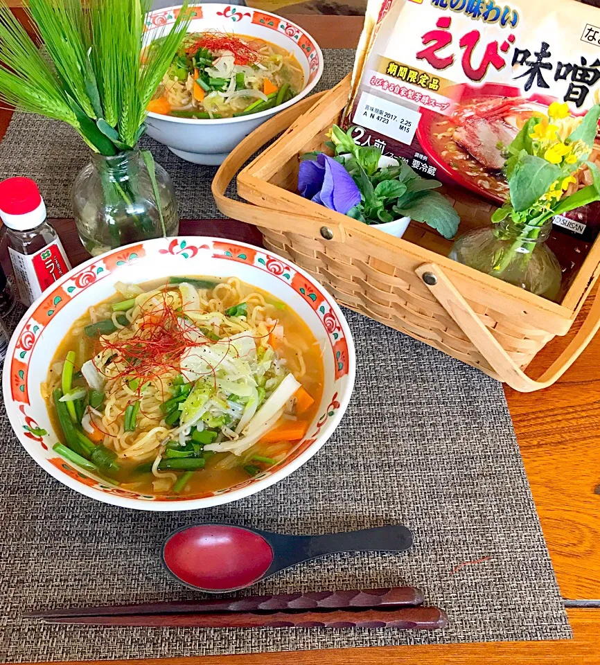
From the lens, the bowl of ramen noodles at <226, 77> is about 772 millimetres away.
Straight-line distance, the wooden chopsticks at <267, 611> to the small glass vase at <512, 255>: 281 millimetres.
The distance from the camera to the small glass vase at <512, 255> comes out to 577 millimetres.
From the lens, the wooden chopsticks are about 512 millimetres away.
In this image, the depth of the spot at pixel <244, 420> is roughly 567 millimetres.
